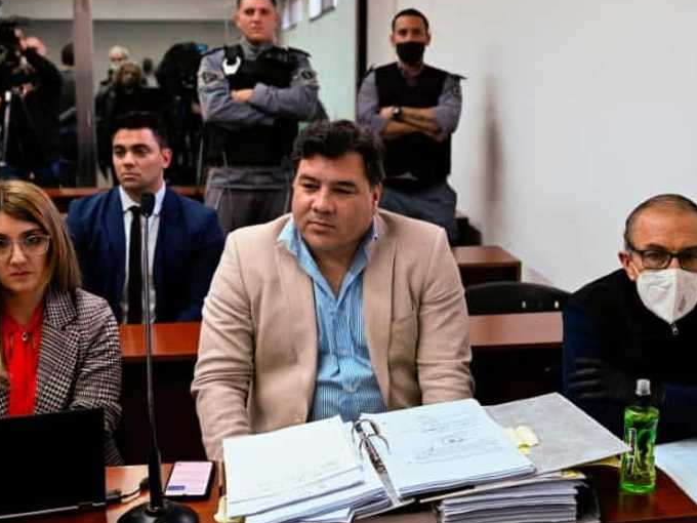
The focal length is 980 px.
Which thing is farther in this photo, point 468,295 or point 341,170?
point 468,295

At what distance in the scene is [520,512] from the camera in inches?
62.1

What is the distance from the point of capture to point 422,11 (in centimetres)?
645

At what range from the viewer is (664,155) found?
3.10 metres

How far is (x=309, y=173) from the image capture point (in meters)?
2.18

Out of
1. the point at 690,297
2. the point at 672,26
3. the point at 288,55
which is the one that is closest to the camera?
the point at 690,297

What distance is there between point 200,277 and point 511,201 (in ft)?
6.81

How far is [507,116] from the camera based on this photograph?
4846mm

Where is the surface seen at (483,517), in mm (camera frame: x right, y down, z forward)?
(215, 408, 1566)

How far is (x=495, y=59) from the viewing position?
4977 millimetres

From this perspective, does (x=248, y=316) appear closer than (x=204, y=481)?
No

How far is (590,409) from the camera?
6.81 ft

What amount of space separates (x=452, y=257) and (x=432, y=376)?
29 centimetres

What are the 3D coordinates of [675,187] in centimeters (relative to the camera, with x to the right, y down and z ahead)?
(102, -23, 304)

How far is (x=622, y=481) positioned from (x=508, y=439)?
25cm

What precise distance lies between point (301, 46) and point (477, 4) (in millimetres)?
3074

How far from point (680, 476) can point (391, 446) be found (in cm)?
56

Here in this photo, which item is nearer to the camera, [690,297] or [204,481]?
[204,481]

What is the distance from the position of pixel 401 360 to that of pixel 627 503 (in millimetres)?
700

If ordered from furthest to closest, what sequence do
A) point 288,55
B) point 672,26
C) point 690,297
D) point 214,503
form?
1. point 288,55
2. point 672,26
3. point 690,297
4. point 214,503

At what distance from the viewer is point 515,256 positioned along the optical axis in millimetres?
4745

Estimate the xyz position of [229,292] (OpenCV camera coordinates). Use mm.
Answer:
(-270, 71, 2219)

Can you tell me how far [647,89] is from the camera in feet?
10.6
